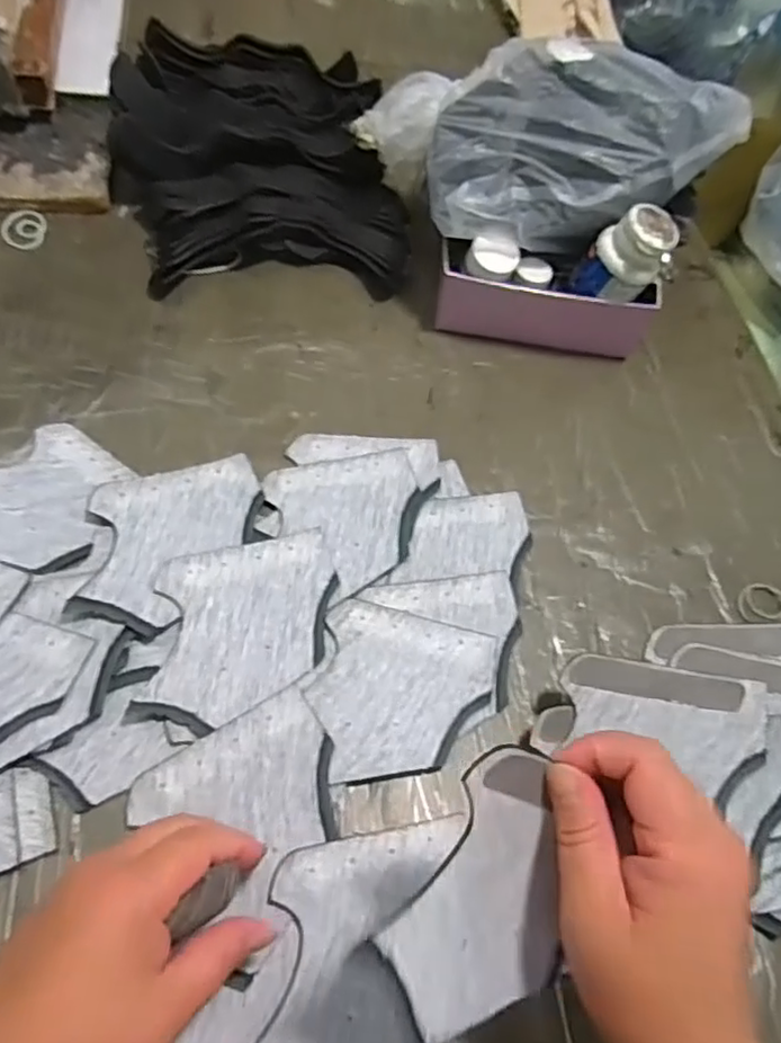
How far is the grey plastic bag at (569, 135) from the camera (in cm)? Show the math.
Opposite edges: (432, 137), (749, 137)
Real size ≈ 23.2 cm
Apparent size = 749 - 432 = 317 px
Focal length ≈ 710 px
Depth = focal length · real size / apparent size = 710 · 23.2 / 317 = 52.0 cm
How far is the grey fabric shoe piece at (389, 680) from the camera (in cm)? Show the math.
Opposite edges: (305, 692), (493, 691)
Real size ≈ 11.1 cm
Apparent size = √((493 - 305)² + (692 - 691)²) = 188 px
Depth = focal length · real size / apparent size = 710 · 11.1 / 188 = 41.9 cm
